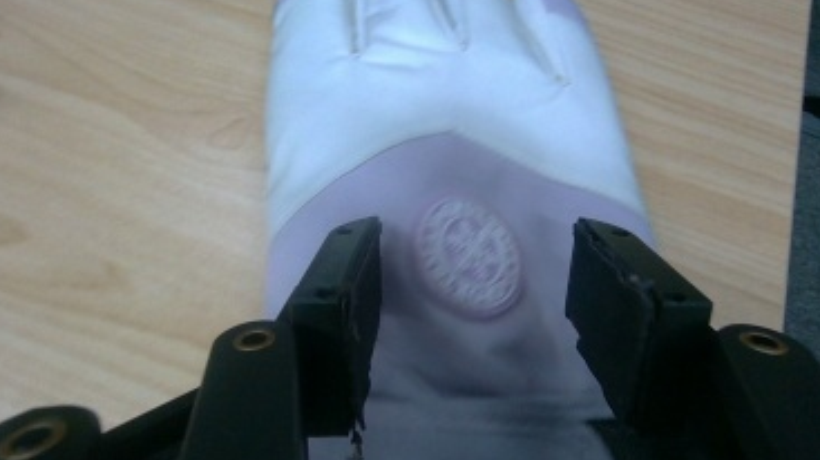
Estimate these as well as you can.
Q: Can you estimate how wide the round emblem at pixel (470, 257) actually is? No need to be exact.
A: approximately 1 in
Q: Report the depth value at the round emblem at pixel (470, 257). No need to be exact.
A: approximately 4 in
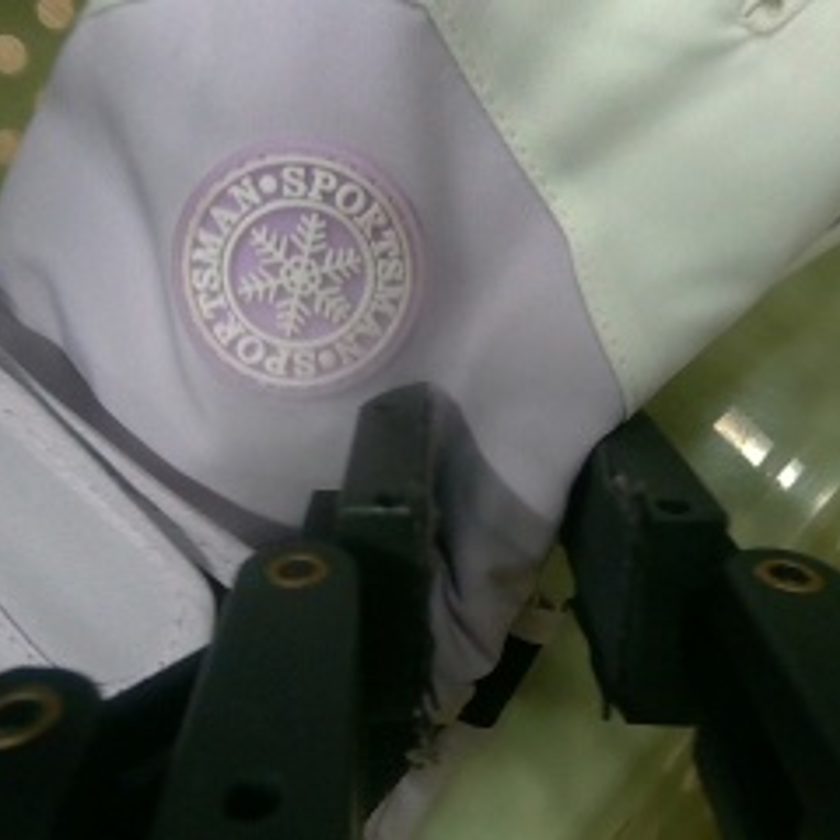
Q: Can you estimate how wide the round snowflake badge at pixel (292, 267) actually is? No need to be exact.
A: approximately 1 in
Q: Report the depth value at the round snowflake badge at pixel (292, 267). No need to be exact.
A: approximately 3 in
